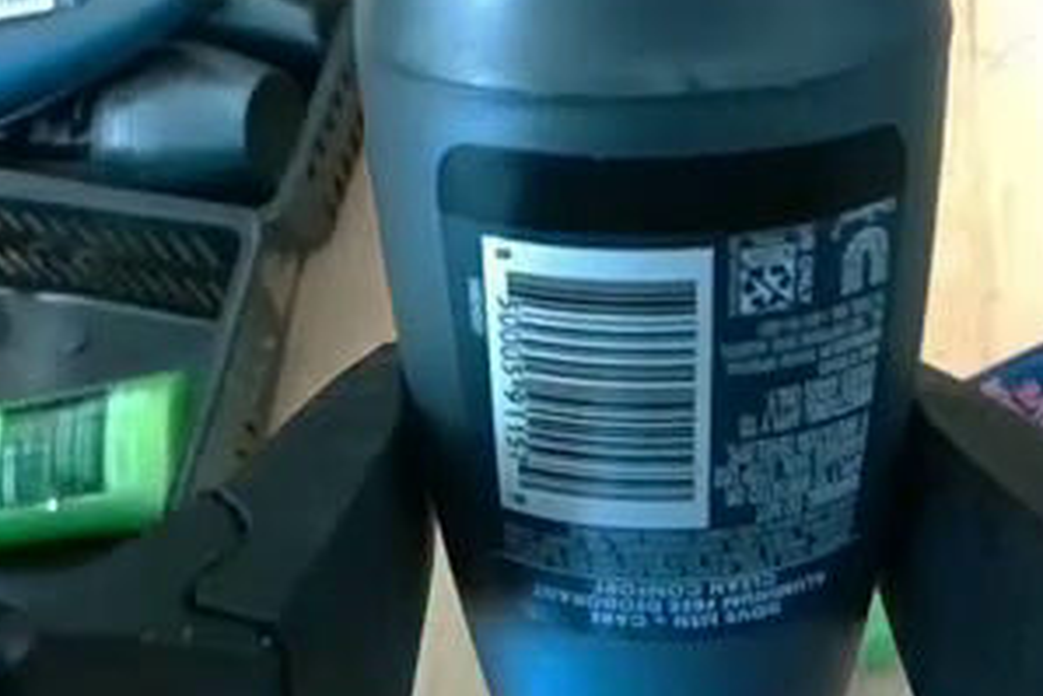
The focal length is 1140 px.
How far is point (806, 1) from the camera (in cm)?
6.8
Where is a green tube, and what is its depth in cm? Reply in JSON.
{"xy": [12, 477], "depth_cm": 27.7}
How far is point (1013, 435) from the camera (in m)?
0.085
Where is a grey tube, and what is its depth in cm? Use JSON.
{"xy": [659, 85], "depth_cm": 6.8}
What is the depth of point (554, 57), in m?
0.069
